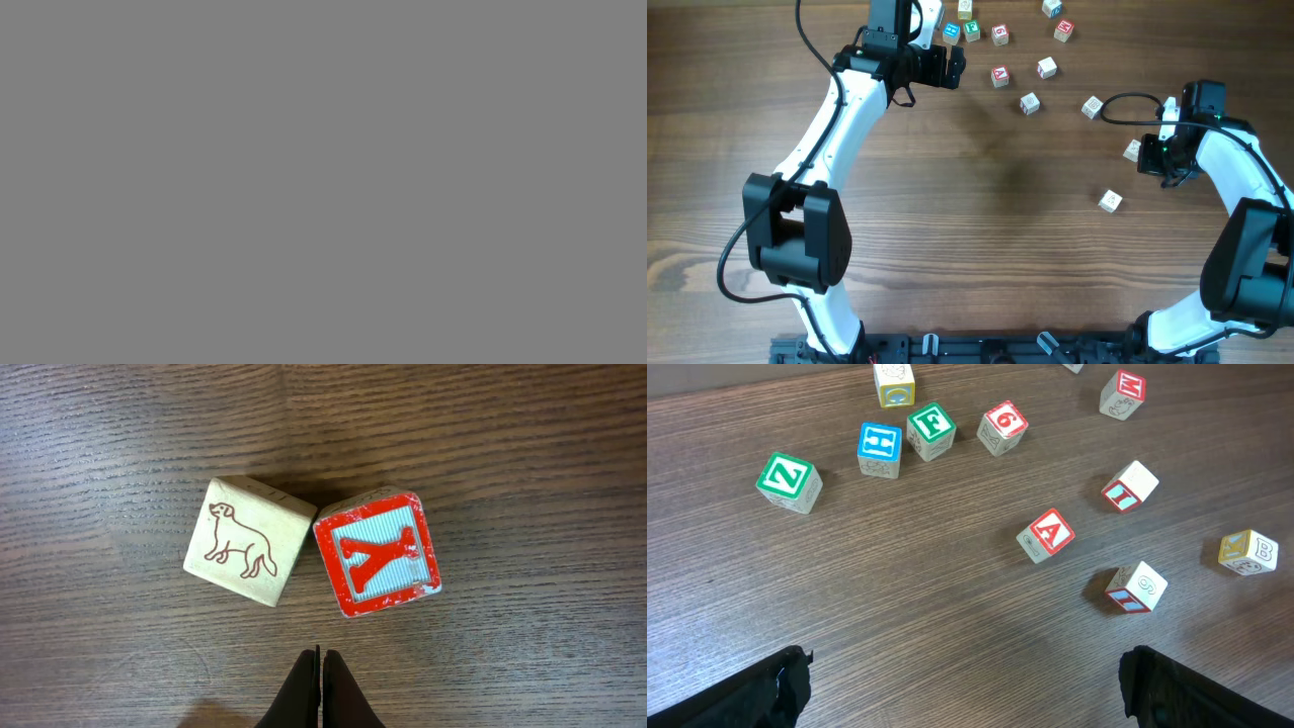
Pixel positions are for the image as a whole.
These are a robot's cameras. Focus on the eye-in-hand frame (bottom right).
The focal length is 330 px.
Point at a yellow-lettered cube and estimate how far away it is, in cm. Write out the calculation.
Position in the image: (1249, 553)
Edge pixels: (1238, 574), (1259, 533)
Size in pixels = √((1259 - 1238)² + (574 - 533)²) = 46 px
Actual size ≈ 4.2 cm
Distance from the camera = focal length × actual size / size in pixels = 330 × 4.2 / 46 = 30.1 cm
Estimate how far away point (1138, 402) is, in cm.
31.8
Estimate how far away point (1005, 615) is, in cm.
26.6
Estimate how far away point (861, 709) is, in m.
0.229
